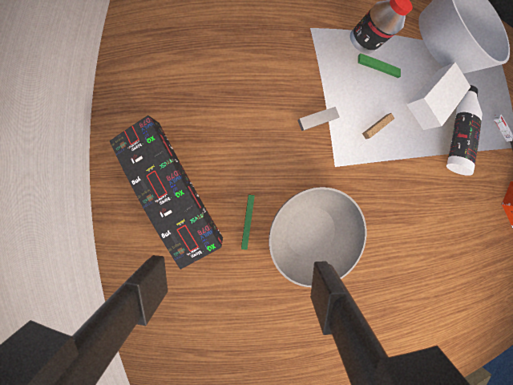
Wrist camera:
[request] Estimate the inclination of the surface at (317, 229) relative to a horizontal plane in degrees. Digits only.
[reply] 0
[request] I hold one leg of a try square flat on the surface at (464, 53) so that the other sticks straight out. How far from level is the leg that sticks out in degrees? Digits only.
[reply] 5
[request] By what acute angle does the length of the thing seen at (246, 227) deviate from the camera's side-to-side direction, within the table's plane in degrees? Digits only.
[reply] 82
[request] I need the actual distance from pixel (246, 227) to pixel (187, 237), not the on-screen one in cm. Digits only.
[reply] 8.9
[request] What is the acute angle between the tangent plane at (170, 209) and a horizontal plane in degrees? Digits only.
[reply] 0
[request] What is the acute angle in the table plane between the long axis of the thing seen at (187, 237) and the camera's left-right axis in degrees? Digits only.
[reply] 61
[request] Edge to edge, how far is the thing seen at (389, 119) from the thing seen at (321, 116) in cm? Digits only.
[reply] 4.7
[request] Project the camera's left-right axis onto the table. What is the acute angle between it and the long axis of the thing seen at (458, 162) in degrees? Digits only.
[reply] 70
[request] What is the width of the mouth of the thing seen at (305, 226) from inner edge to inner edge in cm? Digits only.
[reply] 13.3
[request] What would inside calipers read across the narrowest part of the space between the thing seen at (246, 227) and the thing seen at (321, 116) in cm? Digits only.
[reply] 11.6
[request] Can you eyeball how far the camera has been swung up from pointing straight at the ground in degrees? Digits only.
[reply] 6
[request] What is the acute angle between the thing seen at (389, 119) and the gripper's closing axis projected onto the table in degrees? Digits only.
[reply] 37
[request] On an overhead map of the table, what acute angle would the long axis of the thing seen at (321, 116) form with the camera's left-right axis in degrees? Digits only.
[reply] 22
